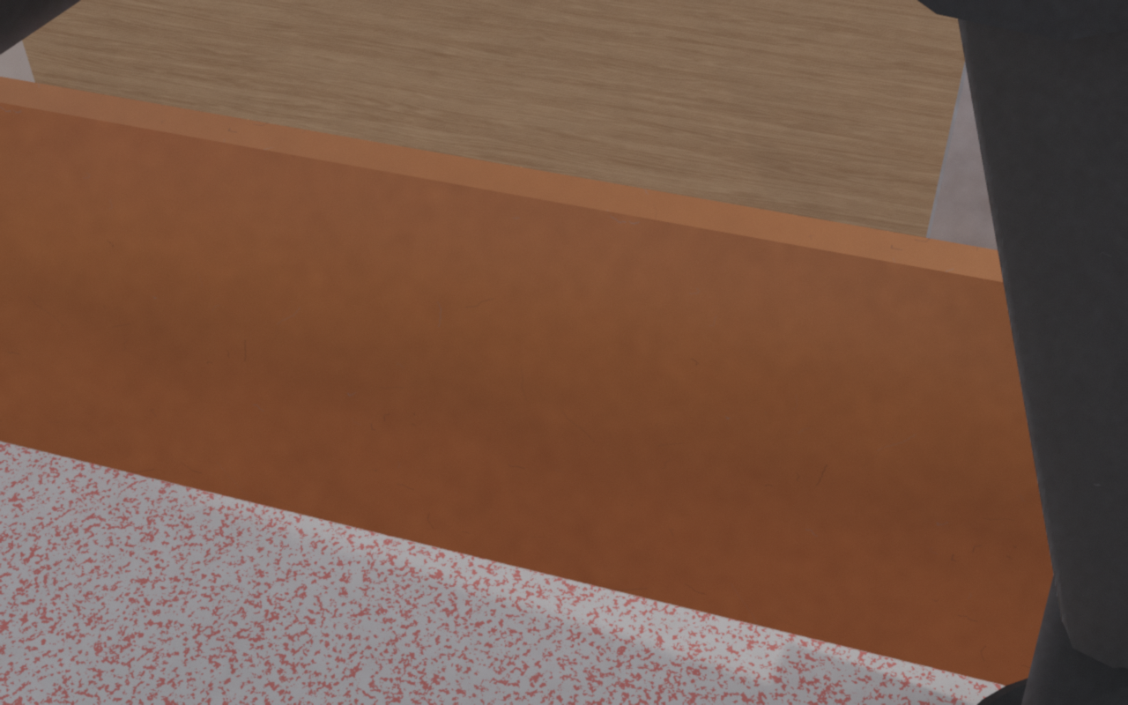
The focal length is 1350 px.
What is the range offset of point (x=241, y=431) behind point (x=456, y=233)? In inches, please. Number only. 5.7
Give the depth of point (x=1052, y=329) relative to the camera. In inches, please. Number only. 11.8
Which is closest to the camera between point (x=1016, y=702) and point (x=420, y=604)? point (x=1016, y=702)
